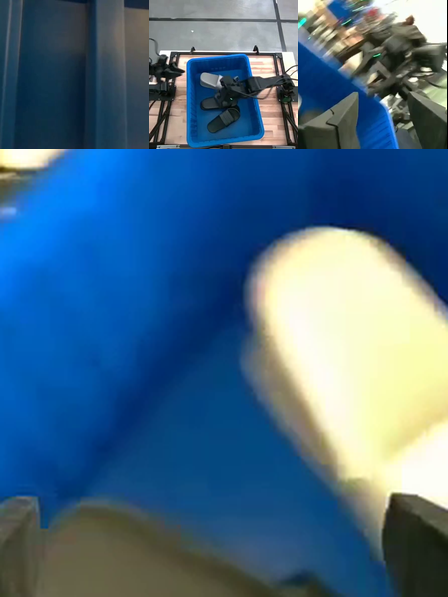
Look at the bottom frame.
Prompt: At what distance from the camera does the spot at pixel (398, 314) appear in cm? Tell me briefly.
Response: The spot at pixel (398, 314) sits about 32.3 cm away.

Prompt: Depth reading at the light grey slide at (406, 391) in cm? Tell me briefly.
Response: Around 30.8 cm.

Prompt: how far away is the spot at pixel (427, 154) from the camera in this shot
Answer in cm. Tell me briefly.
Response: Approximately 34.7 cm.

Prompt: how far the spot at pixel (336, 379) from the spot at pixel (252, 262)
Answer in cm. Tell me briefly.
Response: ~13.5 cm

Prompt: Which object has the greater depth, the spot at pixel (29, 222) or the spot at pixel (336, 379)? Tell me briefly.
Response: I think the spot at pixel (336, 379).

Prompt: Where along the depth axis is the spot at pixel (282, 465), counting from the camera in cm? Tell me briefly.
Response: Estimated at 39.4 cm.

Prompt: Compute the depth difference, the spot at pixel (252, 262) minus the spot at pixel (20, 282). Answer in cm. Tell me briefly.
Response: 16.3 cm farther.

